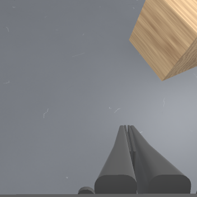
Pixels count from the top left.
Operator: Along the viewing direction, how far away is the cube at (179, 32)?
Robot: approx. 12.9 cm
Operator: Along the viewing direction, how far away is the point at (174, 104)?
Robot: approx. 15.0 cm
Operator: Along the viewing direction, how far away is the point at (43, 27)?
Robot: approx. 16.6 cm
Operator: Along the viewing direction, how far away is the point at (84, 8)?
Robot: approx. 19.1 cm
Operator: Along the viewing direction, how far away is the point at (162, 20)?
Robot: approx. 13.8 cm
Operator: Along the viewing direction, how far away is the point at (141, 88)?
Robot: approx. 15.2 cm
